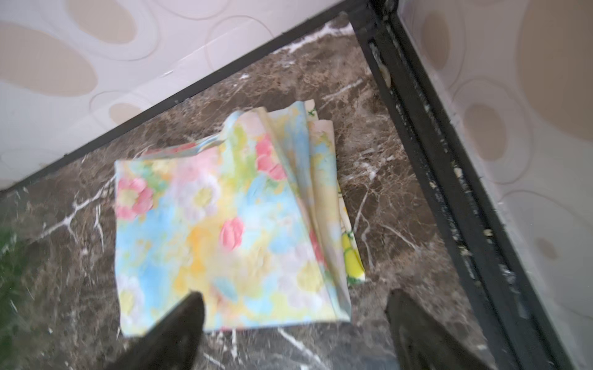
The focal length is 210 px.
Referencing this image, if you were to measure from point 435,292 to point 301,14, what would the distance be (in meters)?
0.34

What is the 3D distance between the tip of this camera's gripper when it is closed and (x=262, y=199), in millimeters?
101

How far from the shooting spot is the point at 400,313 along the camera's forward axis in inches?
3.28

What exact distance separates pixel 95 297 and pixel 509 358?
475 mm

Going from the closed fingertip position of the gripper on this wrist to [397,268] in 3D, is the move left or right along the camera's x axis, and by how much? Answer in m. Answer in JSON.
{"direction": "right", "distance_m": 0.096}

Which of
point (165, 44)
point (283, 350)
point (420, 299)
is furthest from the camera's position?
point (165, 44)

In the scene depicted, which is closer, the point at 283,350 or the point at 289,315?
the point at 289,315

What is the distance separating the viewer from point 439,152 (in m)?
0.21

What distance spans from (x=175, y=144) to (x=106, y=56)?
0.424 ft

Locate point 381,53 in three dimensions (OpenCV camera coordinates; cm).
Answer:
(10.1, -14.5, 24.6)

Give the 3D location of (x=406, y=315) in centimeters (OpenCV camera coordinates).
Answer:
(4.2, 4.7, 7.9)

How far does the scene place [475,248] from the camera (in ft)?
0.62

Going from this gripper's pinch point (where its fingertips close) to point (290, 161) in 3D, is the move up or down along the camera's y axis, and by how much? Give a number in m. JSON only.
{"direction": "up", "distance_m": 0.071}

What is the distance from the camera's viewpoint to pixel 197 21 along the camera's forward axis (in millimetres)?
261

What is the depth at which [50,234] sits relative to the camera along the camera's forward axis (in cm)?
33.9

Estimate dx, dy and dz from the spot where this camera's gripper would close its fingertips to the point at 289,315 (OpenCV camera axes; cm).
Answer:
(-0.5, 4.9, 7.3)

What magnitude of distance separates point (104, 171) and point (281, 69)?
316 mm

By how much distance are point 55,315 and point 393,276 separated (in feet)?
1.55

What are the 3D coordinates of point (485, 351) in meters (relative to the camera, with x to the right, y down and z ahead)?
(0.156, 0.130, 0.172)

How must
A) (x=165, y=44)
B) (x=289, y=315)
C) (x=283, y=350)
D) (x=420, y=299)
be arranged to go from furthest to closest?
(x=165, y=44), (x=283, y=350), (x=420, y=299), (x=289, y=315)

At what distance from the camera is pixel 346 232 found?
208mm

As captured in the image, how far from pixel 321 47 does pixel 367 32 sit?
5.6 centimetres

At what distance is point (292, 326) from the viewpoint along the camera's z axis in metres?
0.21

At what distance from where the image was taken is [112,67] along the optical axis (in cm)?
28.5

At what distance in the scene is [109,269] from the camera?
29.4cm

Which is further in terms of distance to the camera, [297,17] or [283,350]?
[297,17]

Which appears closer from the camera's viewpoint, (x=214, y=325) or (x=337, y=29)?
(x=214, y=325)
